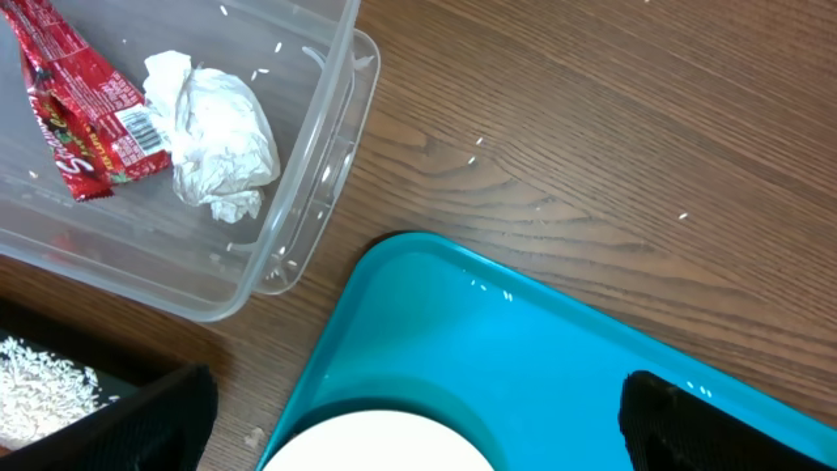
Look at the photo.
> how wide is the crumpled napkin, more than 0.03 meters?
Yes
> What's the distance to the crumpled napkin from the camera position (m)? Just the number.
0.253
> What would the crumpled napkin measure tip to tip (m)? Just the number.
0.104
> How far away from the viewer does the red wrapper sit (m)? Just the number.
0.234
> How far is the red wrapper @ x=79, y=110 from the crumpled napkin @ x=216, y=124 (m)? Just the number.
0.070
